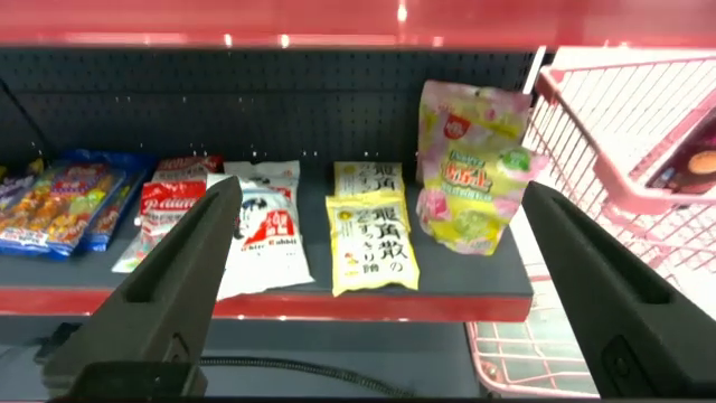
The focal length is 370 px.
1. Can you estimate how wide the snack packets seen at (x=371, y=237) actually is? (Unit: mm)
Approx. 101 mm.
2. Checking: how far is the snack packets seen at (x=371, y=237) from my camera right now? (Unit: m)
Approx. 0.491 m.
